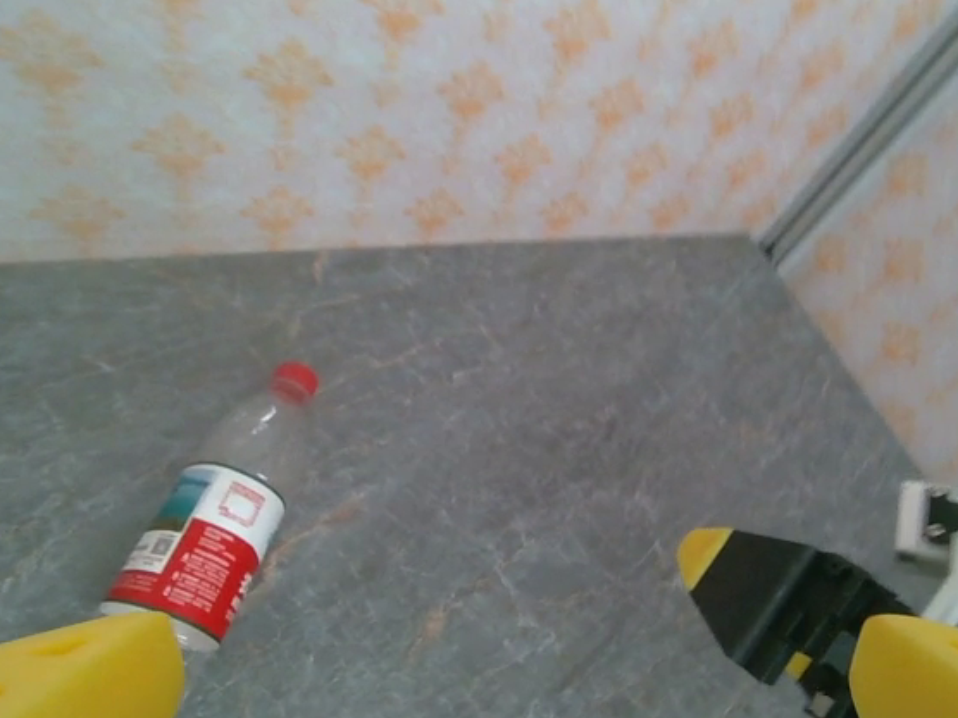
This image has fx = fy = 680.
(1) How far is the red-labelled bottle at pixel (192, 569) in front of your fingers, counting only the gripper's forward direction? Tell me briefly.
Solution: Roughly 21.6 cm ahead of the tips.
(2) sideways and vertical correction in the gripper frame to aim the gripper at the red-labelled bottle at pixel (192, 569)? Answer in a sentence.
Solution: Move the gripper 17.5 cm left and 17.2 cm down.
